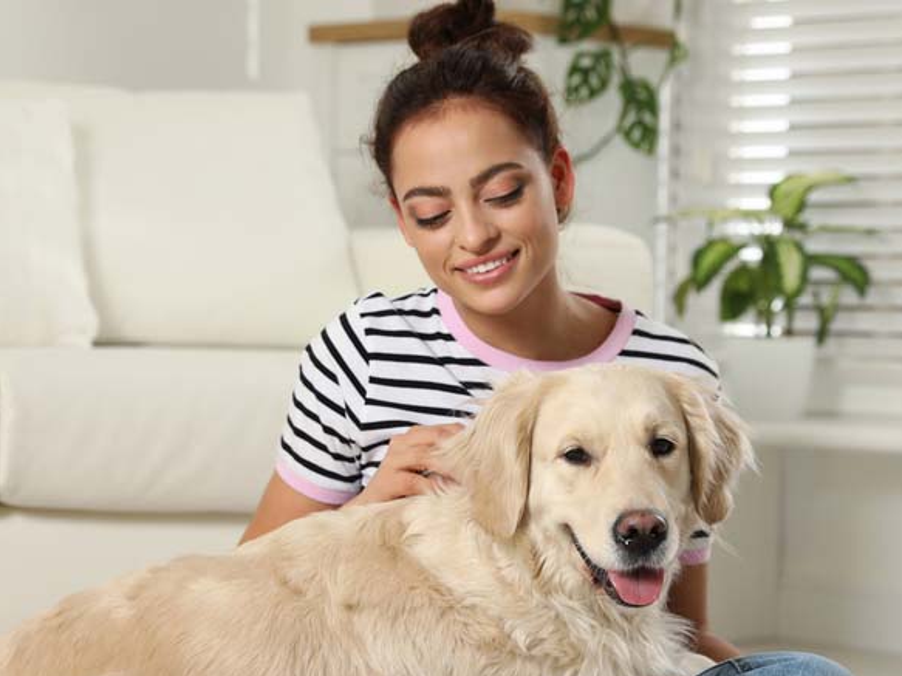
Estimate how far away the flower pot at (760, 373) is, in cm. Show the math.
Edges: (714, 355), (817, 355)
Actual size ≈ 22.4 cm
Size in the image = 817 − 714 = 103 px
Focal length ≈ 1910 px
Distance from the camera = focal length × actual size ÷ size in the image = 1910 × 22.4 ÷ 103 = 415.4 cm
